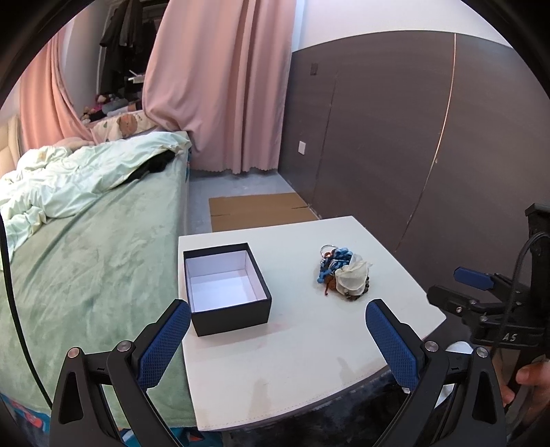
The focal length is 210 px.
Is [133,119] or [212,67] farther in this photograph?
[133,119]

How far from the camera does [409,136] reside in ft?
2.08

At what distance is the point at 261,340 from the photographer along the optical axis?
0.27 m

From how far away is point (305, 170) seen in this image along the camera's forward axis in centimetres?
146.7

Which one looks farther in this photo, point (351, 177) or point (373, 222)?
point (351, 177)

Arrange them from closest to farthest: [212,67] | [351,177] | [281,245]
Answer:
[281,245] → [351,177] → [212,67]

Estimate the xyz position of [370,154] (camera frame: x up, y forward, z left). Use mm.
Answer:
(396, 865, -435)

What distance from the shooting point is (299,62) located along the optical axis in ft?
4.04

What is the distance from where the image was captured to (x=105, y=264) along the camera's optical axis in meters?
0.32

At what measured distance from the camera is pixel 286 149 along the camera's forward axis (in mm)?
1716

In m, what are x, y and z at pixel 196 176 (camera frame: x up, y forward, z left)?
(0.558, 1.743, 0.716)

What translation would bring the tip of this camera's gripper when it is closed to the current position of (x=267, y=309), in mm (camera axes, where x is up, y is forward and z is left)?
(-57, 136, 12)

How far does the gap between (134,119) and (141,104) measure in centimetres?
47.9

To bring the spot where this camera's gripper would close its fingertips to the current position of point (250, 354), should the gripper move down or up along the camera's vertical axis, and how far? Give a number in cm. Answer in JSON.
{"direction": "down", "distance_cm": 11.6}

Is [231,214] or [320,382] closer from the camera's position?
[320,382]

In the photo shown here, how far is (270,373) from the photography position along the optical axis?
0.23 metres

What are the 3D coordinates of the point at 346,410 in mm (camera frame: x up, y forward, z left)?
(-552, 490, -224)

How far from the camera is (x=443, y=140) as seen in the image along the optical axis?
0.50 meters

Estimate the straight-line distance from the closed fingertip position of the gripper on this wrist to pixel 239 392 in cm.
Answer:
17.0

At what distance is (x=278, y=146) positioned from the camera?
68.18 inches

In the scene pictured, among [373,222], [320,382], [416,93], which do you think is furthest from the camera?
[373,222]

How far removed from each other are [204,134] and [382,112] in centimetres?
128.9

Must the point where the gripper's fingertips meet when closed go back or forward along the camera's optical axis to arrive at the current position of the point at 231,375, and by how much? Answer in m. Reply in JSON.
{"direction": "forward", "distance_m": 0.089}

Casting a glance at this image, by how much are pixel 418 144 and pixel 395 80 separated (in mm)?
315

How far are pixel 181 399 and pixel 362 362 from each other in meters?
0.24

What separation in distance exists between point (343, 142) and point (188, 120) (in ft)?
3.82

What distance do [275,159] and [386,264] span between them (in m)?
1.62
